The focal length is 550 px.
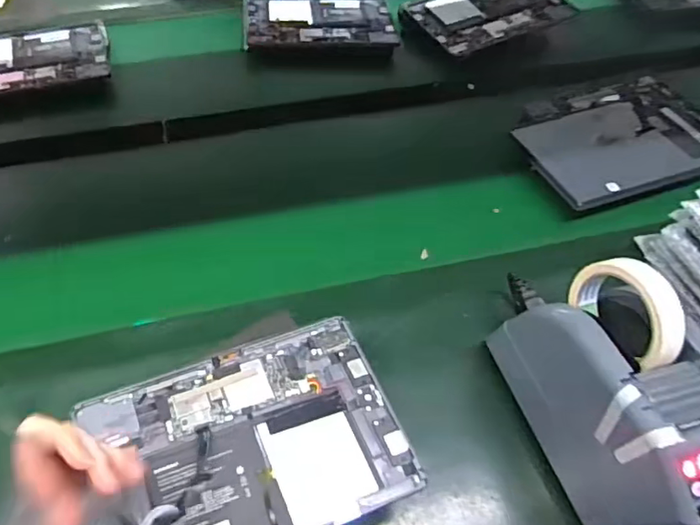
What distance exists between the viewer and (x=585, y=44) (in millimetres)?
1192

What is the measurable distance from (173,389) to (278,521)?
0.140 metres

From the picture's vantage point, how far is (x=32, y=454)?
29.5 centimetres

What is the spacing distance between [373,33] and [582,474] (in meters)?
0.745

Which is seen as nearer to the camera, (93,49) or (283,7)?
(93,49)

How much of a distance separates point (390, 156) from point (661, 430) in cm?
54.8

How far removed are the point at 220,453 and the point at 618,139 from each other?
73.2 cm

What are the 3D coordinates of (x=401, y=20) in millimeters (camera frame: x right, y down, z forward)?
(83, -427, 1003)

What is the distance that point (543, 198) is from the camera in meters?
0.763

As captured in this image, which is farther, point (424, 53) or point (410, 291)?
point (424, 53)

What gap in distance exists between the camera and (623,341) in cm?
54.4

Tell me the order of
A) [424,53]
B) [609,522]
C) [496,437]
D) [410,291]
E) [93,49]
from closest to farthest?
[609,522] → [496,437] → [410,291] → [93,49] → [424,53]

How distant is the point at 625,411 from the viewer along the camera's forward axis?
451mm

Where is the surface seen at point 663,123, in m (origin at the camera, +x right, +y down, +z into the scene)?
(0.436, -0.196, 0.855)

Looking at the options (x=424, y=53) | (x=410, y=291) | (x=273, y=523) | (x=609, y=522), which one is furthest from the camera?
(x=424, y=53)

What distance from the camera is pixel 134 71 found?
0.869 m

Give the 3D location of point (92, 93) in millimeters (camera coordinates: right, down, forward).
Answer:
(-428, -278, 863)

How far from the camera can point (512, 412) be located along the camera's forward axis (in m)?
0.567

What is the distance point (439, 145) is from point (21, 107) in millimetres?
653

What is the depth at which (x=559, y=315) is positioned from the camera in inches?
20.51

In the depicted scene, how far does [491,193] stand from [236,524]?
21.44 inches

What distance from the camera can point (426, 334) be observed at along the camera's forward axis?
0.625 meters

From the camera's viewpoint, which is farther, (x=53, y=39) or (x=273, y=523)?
(x=53, y=39)
